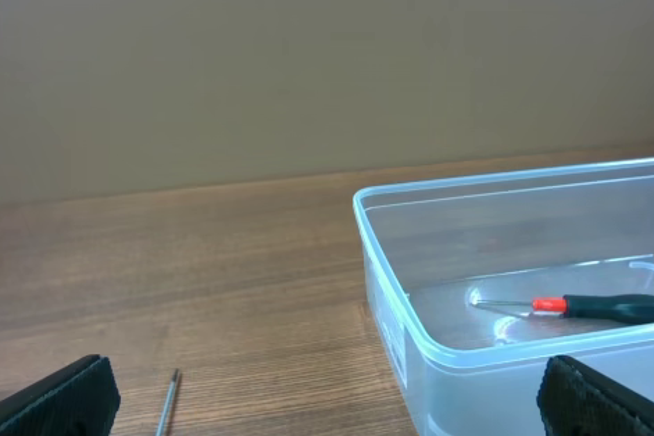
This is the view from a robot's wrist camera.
- Judging by the image, which way, down or up, should the screwdriver near (631, 308) go to reach the container near (653, 225)? Answer in JSON.
- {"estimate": "up"}
- Are the fingertips left or right of the screwdriver near (631, 308) from this viewpoint? Answer in JSON.
- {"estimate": "left"}
- Based on this photo, does the end effector appear left of the container near (653, 225)? Answer in JSON.
- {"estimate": true}
